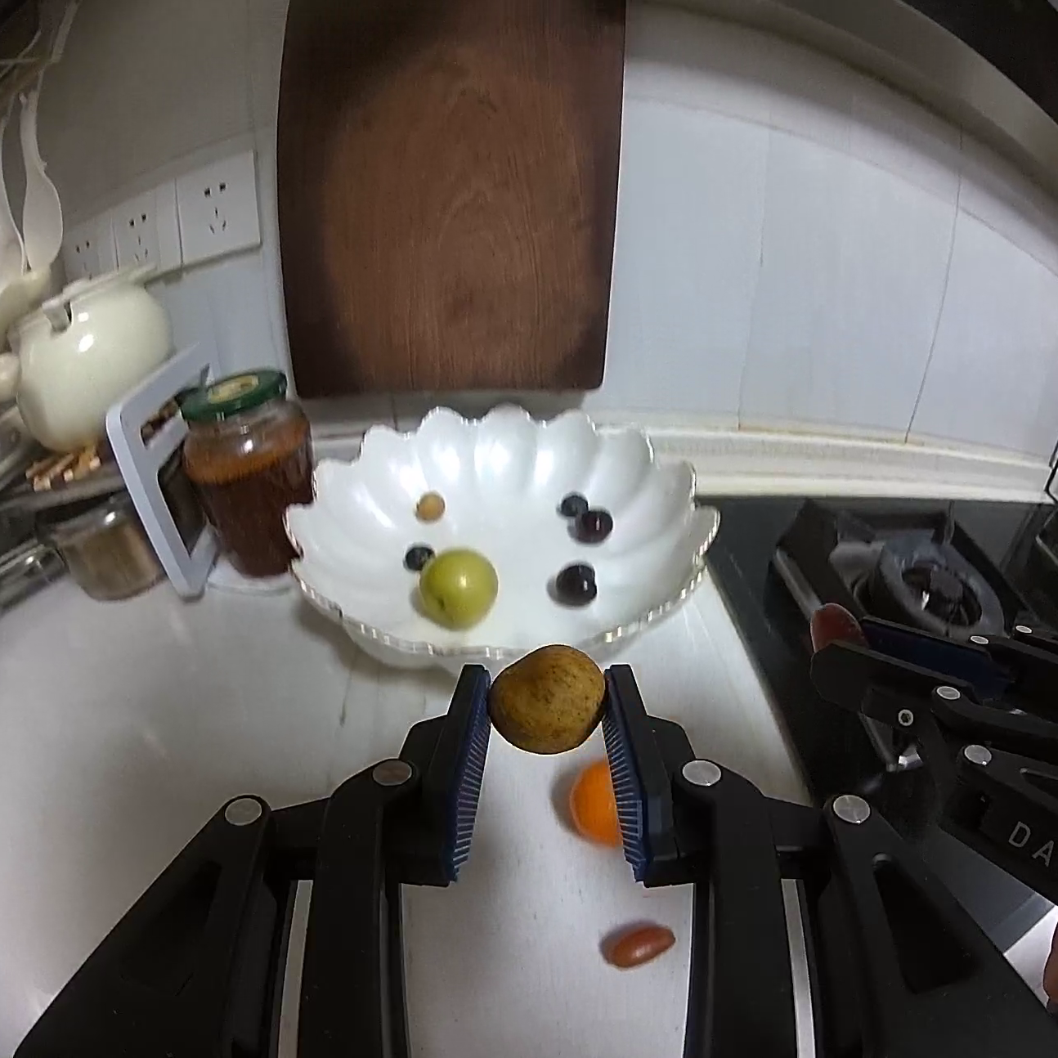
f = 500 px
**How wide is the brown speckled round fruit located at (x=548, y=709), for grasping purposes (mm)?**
27 millimeters.

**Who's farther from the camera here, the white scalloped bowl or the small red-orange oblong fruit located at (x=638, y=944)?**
The white scalloped bowl.

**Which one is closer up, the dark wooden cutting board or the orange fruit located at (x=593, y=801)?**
The orange fruit.

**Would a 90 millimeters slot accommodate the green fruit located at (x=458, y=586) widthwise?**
Yes.

